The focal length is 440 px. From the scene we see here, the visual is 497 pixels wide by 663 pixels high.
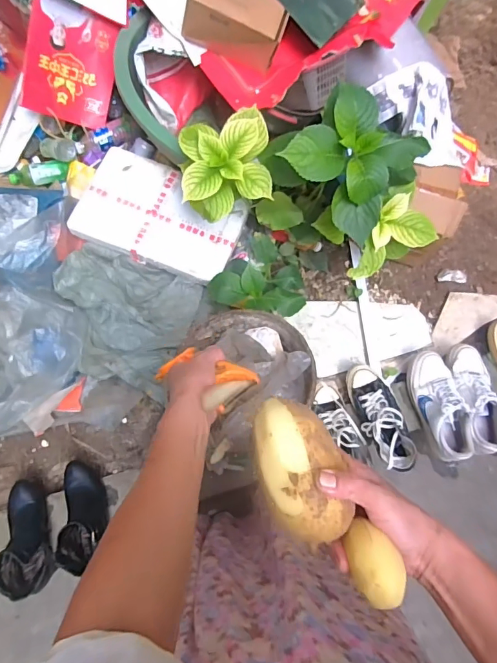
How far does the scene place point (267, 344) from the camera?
94.7 centimetres

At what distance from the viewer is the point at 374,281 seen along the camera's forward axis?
1.29m

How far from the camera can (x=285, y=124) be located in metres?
1.13

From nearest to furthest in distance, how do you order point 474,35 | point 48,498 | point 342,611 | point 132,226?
point 342,611
point 48,498
point 132,226
point 474,35

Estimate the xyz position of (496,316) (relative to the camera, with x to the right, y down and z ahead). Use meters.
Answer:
(0.680, -0.044, 1.240)

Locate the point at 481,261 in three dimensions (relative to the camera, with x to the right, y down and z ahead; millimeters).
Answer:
(682, -208, 1313)

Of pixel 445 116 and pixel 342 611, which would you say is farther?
pixel 445 116

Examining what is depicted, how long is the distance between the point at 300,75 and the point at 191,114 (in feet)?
1.05

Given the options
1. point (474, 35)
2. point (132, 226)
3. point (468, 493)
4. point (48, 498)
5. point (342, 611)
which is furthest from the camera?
point (474, 35)

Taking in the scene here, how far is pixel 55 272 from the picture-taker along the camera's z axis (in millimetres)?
1168

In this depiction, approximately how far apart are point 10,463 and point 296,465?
988 millimetres

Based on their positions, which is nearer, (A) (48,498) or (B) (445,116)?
(A) (48,498)

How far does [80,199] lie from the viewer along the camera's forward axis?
1.18 metres

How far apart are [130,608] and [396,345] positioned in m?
1.04

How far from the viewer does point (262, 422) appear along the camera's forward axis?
42.2cm

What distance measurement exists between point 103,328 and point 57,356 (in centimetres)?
14.0

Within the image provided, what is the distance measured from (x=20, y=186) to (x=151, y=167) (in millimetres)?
383

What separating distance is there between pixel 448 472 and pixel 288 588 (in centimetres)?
94.0

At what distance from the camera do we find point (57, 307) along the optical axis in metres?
1.18

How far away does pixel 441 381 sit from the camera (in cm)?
110.6

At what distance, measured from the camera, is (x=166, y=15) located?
3.565ft

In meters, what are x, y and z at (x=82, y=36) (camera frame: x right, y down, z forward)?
(-0.435, -0.775, 1.114)

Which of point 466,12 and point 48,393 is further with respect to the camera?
point 466,12
